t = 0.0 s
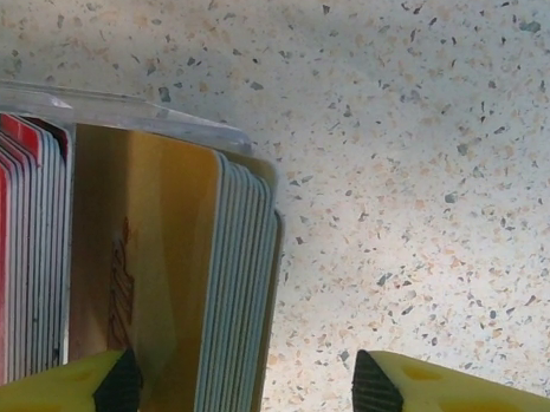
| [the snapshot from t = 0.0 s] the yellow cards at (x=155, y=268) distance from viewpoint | 3.5 inches |
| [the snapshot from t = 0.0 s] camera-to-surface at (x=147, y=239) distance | 3.5 inches |
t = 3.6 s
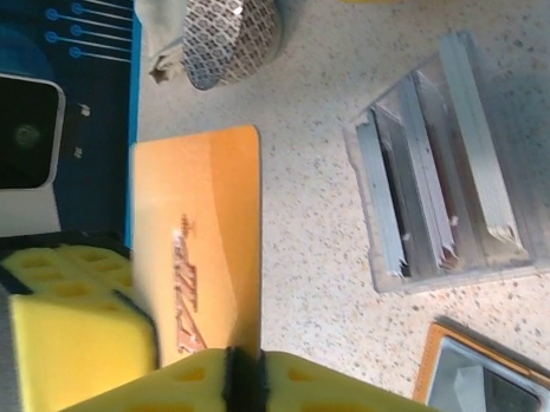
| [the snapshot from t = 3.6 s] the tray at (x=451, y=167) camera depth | 8.8 inches |
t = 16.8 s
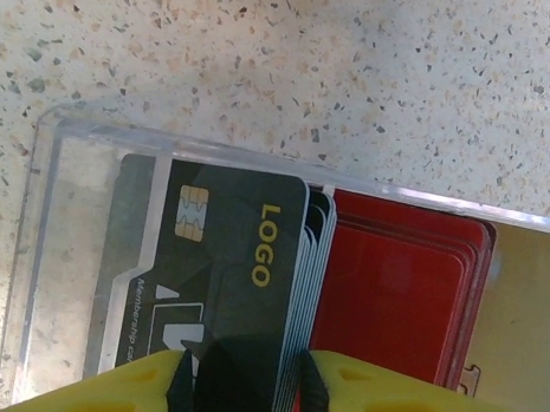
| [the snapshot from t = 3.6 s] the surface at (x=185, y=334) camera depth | 4.1 inches |
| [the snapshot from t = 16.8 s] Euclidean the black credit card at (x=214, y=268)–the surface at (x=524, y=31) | 7.0 inches |
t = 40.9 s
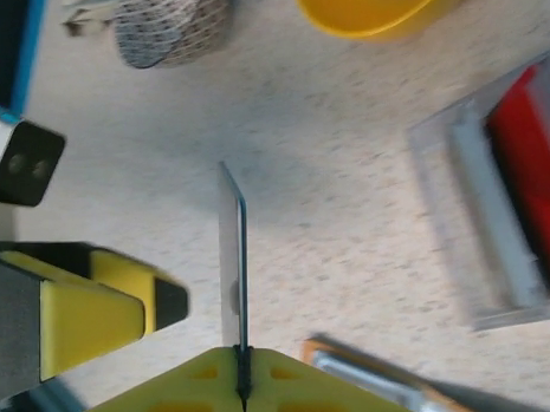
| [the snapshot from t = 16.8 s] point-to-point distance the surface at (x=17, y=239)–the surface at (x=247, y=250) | 2.5 inches |
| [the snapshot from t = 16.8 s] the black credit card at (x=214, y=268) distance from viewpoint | 3.6 inches |
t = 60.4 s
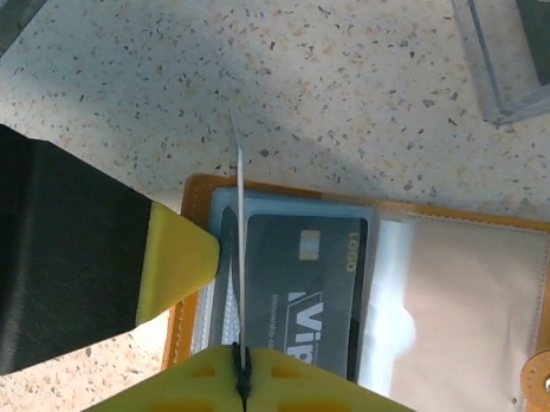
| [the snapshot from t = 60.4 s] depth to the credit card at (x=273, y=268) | 7.1 inches |
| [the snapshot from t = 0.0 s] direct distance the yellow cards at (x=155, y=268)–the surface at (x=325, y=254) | 3.3 inches |
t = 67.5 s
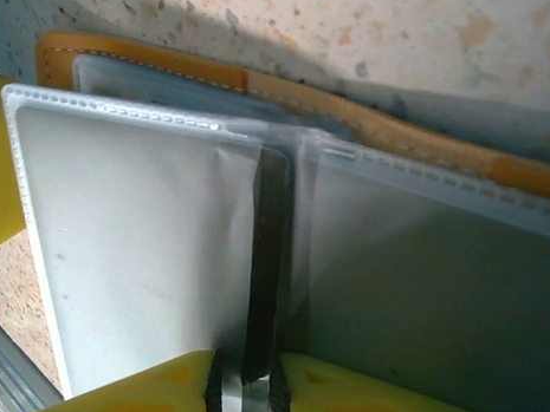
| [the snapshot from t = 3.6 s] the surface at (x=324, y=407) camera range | 2.8 inches |
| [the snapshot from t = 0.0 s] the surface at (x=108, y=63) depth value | 5.2 inches |
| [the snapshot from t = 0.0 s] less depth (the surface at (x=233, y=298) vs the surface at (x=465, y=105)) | the surface at (x=233, y=298) |
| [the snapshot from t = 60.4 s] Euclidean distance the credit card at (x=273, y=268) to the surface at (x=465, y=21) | 4.8 inches |
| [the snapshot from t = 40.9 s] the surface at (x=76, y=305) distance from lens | 6.4 inches |
